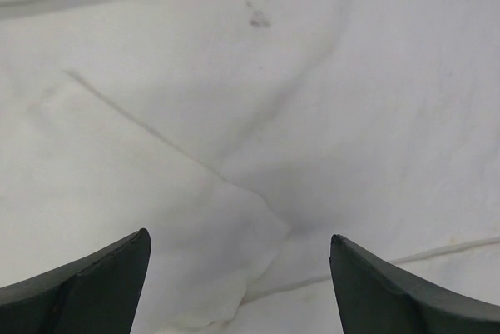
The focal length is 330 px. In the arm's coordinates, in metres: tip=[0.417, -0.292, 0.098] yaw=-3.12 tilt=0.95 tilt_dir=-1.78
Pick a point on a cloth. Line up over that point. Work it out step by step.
Cloth: at (311, 121)
Where the gripper would land: (208, 230)
Gap right in the image ≈ 0.075 m
Gap up in the image ≈ 0.081 m
Image right, in the arm's axes = (cos(yaw), sin(yaw)) = (cos(-3.12), sin(-3.12)) = (-1.000, -0.022)
Image up, in the arm's axes = (-sin(yaw), cos(yaw)) = (0.022, -1.000)
Move = gap right × image right + gap up × image up = 0.075 × (-1.000, -0.022) + 0.081 × (0.022, -1.000) = (-0.073, -0.083) m
Goal = tip + move = (0.417, -0.292) + (-0.073, -0.083) = (0.344, -0.375) m
Distance to move = √((-0.073)² + (-0.083)²) = 0.111 m
Lined up before the move (within 0.02 m)? 0.111 ≥ 0.02, so no
